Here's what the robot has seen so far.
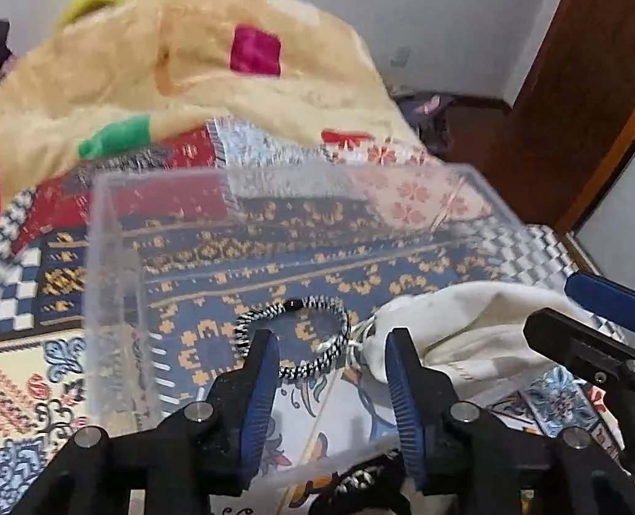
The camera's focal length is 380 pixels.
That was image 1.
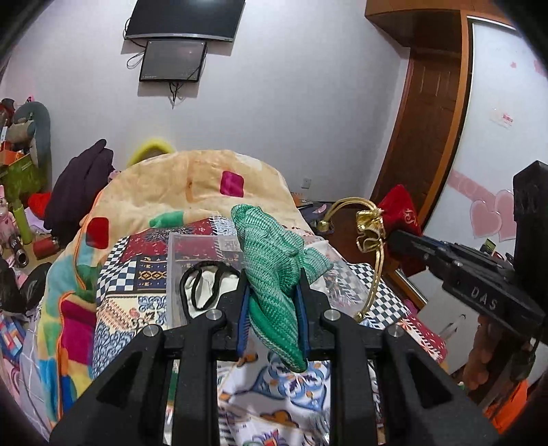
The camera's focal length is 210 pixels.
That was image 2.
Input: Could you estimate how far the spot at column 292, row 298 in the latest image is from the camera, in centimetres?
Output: 10
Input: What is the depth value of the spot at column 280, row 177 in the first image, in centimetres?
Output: 22
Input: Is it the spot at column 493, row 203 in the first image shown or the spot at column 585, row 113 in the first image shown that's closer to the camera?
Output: spot at column 493, row 203 in the first image shown
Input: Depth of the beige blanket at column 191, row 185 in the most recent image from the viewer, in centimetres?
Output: 62
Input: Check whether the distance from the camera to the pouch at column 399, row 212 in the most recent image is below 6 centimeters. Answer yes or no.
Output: no
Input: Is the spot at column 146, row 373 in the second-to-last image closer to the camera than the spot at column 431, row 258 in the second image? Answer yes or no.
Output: no
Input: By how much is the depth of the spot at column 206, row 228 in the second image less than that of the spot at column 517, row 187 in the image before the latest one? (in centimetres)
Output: 105
